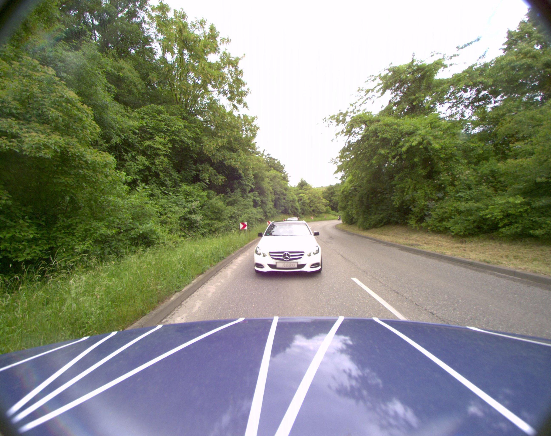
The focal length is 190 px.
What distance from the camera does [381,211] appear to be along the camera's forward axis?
16.2 meters

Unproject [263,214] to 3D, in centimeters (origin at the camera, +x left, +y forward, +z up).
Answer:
(172, 2455, 75)

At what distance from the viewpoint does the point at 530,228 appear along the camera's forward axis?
5.95 metres

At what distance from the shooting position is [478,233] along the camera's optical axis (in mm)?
7700

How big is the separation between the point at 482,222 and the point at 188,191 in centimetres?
1324

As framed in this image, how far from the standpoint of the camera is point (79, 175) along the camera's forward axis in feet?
11.5

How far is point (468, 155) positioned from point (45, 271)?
51.1ft

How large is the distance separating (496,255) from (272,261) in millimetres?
7568

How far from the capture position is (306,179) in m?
62.7

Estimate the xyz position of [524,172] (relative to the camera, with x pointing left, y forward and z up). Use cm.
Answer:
(-750, 584, 145)

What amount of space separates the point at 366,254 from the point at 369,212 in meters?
11.7

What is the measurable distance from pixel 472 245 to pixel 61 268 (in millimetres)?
12710

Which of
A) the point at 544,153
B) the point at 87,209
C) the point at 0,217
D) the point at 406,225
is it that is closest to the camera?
the point at 0,217

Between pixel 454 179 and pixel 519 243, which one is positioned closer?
pixel 519 243

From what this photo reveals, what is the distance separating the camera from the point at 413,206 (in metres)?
10.6

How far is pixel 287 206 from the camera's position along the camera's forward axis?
43.1 metres

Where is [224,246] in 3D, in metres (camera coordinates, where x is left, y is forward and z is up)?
(2.08, 7.73, -1.04)

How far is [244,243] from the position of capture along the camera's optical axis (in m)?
10.5

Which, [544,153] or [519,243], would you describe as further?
[519,243]

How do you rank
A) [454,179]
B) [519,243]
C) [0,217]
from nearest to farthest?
[0,217] < [519,243] < [454,179]

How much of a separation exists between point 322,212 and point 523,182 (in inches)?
2477

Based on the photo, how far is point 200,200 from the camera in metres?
11.3

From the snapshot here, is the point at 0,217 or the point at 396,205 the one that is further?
the point at 396,205
